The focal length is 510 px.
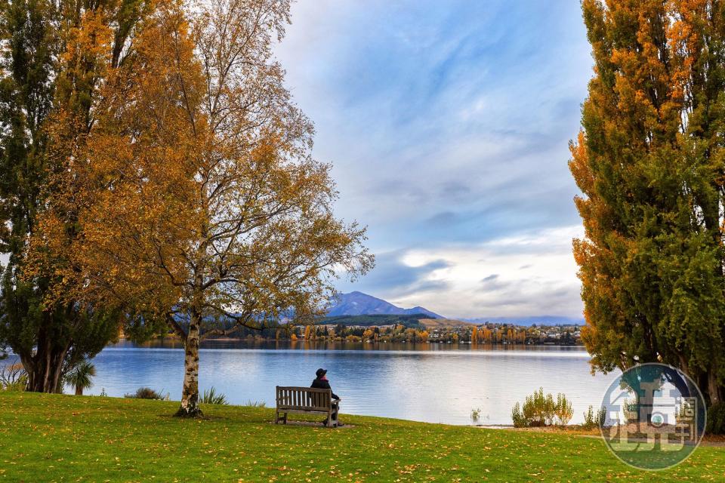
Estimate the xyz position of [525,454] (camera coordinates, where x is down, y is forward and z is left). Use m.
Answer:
(4.68, 11.10, -3.57)

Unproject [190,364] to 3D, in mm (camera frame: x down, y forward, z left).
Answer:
(3695, 15133, 5142)

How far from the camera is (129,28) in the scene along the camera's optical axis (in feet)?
82.5

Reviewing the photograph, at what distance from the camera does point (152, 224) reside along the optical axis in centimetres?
1335

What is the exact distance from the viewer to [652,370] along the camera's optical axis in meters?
18.9

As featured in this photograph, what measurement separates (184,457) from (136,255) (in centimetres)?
640

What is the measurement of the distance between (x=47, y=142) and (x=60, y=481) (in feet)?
64.2

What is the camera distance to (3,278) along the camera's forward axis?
71.9ft

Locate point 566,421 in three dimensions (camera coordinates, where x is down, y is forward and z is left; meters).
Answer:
(8.00, 22.45, -9.07)

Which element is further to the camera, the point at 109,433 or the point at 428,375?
the point at 428,375

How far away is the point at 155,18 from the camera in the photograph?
1798cm

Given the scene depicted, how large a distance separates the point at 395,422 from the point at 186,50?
573 inches

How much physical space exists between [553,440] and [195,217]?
1135 cm

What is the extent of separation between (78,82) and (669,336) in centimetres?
2646

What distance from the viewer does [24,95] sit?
2327cm

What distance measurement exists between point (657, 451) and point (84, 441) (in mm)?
13540

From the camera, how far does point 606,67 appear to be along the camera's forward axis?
797 inches

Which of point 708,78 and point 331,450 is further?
point 708,78

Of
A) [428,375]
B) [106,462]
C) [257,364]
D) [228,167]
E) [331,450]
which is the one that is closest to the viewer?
[106,462]

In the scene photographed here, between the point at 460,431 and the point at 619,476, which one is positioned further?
the point at 460,431

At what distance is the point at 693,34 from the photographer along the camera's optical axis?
1820 centimetres

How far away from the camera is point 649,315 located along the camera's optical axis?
58.0 ft

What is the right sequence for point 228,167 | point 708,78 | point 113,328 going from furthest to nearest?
1. point 113,328
2. point 708,78
3. point 228,167
